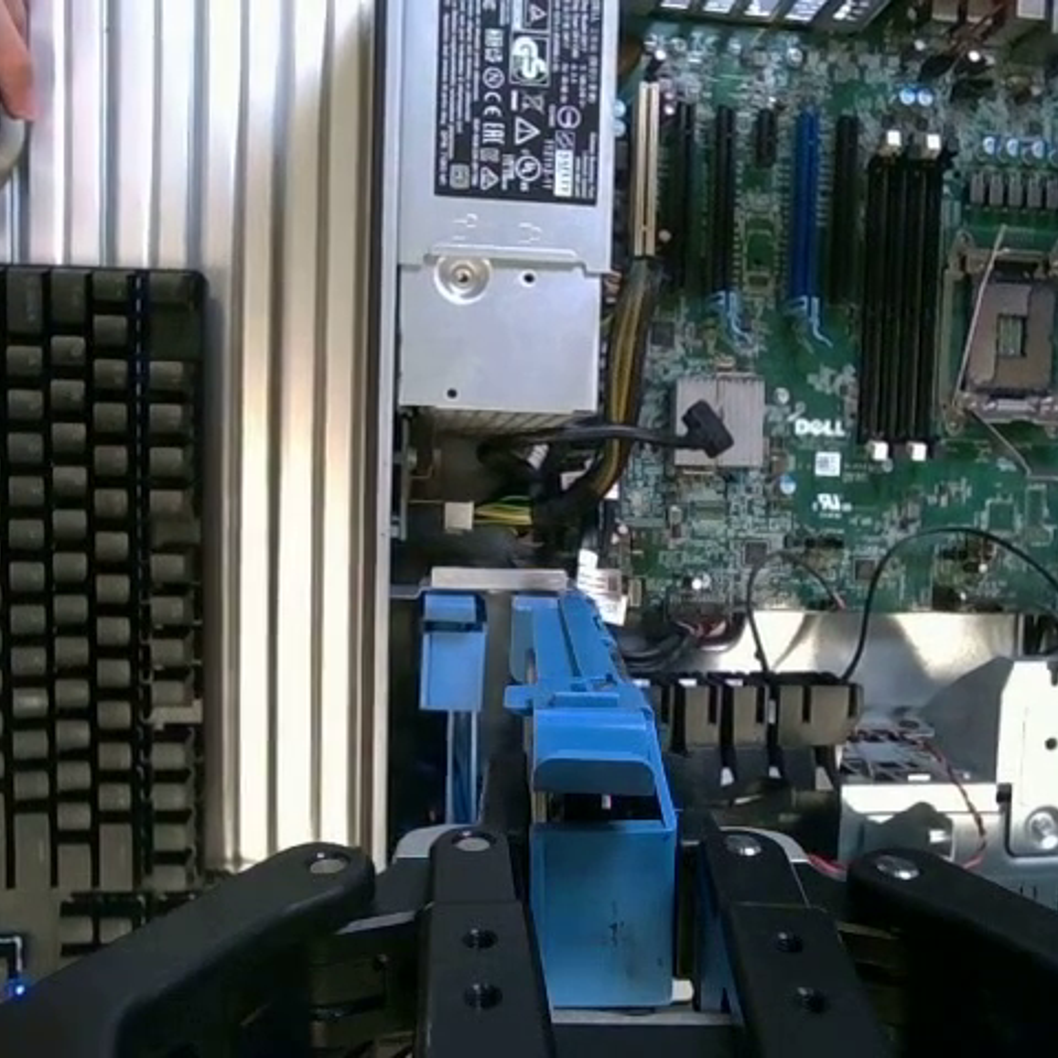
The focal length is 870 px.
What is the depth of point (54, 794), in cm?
40.1
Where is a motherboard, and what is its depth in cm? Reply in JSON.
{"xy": [913, 331], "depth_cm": 43.8}
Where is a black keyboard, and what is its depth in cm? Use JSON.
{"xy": [62, 373], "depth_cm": 38.4}
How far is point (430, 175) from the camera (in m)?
0.264
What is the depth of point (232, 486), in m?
0.427
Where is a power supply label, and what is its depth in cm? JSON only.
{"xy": [516, 60], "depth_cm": 26.4}
